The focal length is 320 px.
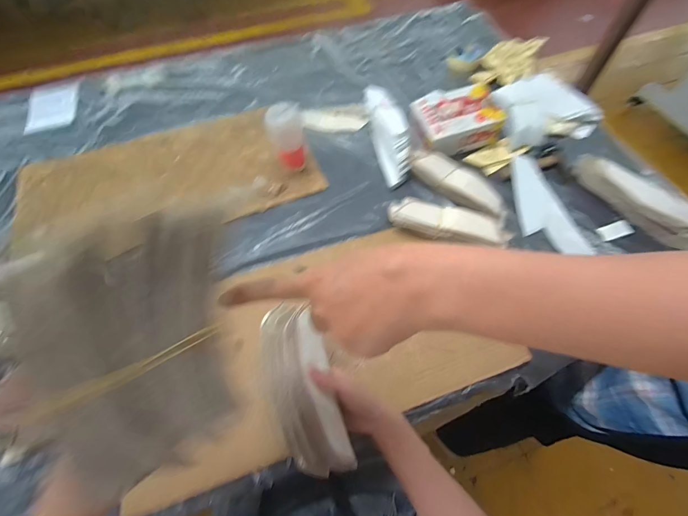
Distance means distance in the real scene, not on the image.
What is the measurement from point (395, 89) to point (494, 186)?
0.362m

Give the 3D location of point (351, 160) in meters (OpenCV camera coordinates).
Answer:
(0.016, -0.205, 0.684)

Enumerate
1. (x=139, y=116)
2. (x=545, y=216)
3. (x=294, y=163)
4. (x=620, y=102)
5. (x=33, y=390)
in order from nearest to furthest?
(x=33, y=390) → (x=545, y=216) → (x=294, y=163) → (x=139, y=116) → (x=620, y=102)

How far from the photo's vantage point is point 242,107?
76.6 centimetres

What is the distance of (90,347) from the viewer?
0.182 m

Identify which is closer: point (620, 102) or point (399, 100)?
point (399, 100)

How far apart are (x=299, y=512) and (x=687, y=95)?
2.418 m

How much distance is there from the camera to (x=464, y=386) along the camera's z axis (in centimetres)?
45.4

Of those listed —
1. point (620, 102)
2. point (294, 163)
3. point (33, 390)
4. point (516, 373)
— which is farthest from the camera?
point (620, 102)

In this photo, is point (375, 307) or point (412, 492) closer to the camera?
point (375, 307)

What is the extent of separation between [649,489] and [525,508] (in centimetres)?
39.5

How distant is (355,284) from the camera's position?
0.219 meters

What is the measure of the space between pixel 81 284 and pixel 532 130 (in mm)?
748

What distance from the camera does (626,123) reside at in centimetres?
190.2

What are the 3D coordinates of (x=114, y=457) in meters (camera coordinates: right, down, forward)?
(-0.148, 0.129, 0.210)

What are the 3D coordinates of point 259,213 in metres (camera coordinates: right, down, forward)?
(-0.160, -0.085, 0.618)

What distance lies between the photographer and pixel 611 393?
49.9 centimetres

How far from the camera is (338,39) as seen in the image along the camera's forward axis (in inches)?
34.99

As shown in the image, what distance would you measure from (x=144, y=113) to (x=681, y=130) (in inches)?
93.80

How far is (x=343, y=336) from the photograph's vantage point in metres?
0.223

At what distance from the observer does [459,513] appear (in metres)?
0.360

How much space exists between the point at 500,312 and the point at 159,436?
9.42 inches

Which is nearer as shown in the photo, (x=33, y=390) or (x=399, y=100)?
(x=33, y=390)
